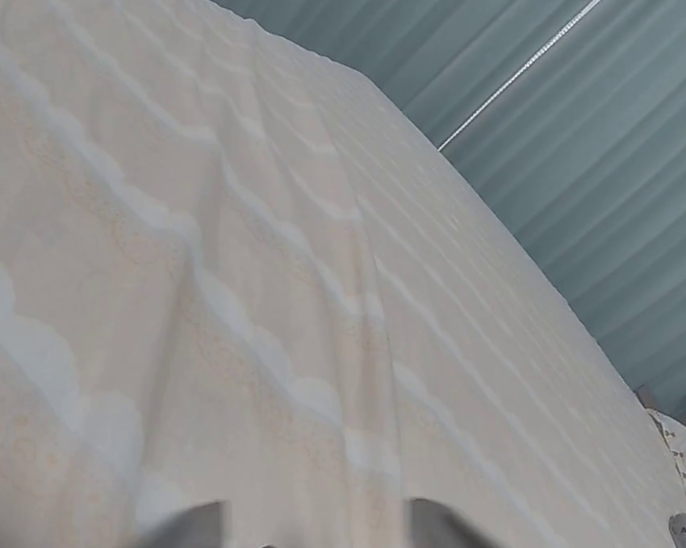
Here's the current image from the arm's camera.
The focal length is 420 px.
The picture puts the spot at pixel (316, 479) at a depth of 13 cm.
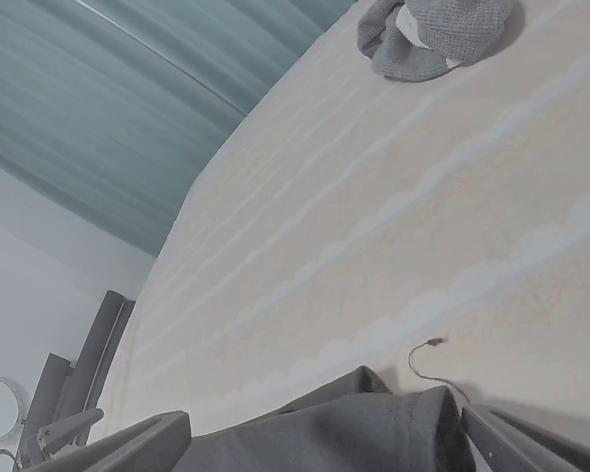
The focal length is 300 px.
The picture puts the spot at pixel (444, 151) at a depth of 17 cm.
